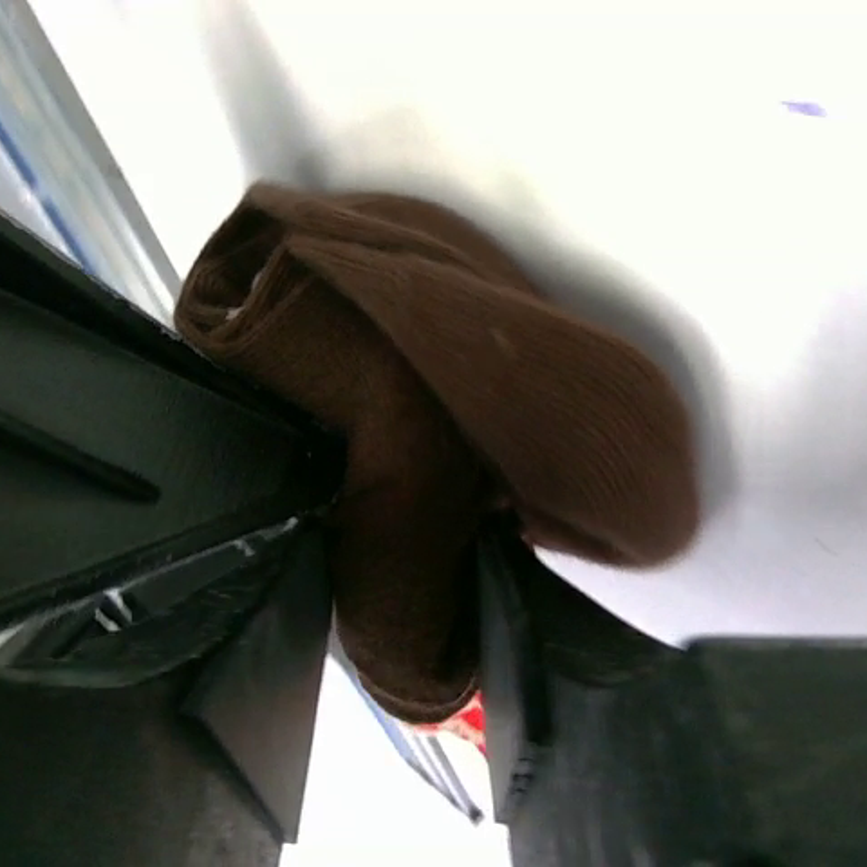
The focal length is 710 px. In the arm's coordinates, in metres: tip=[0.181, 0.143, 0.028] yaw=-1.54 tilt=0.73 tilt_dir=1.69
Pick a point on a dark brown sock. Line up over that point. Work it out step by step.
Dark brown sock: pixel (540, 398)
Where the gripper would land: (462, 461)
Offset right in the picture: about 0.024 m
Offset up in the picture: about 0.053 m
Picture right, in the arm's axes = (cos(yaw), sin(yaw)) = (cos(-1.54), sin(-1.54)) = (0.031, -1.000)
Picture up, in the arm's axes = (-sin(yaw), cos(yaw)) = (1.000, 0.031)
Move = offset right * picture right + offset up * picture up = 0.024 * (0.031, -1.000) + 0.053 * (1.000, 0.031) = (0.054, -0.022) m
Target = tip + move = (0.181, 0.143) + (0.054, -0.022) = (0.235, 0.121) m
Length of the move = sqrt(0.054^2 + (-0.022)^2) = 0.058 m
Lined up to begin with (within 0.02 m)? 0.058 >= 0.02, so no
